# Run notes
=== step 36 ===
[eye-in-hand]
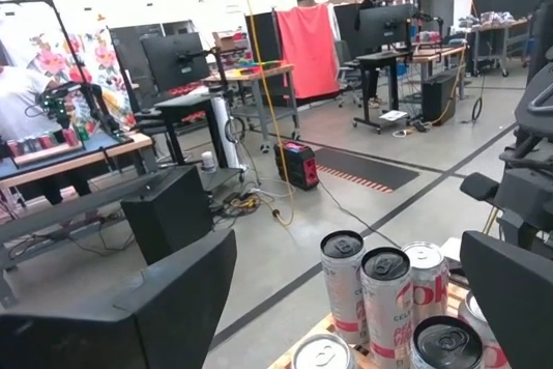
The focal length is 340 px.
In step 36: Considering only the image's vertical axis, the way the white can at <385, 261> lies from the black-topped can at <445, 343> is up.
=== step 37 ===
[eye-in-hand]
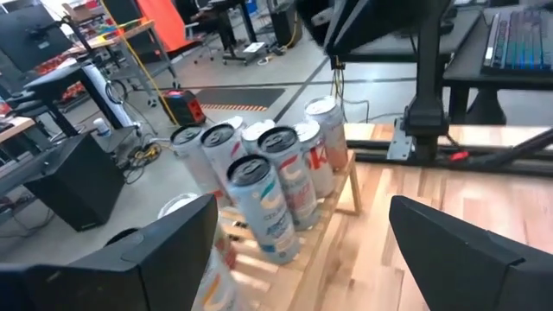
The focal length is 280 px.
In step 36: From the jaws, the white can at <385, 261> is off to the right as seen in the photo.
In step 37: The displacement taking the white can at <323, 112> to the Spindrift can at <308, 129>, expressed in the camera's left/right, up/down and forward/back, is 28mm to the left, 32mm down and 30mm back.
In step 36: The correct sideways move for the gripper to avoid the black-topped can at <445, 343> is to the left.
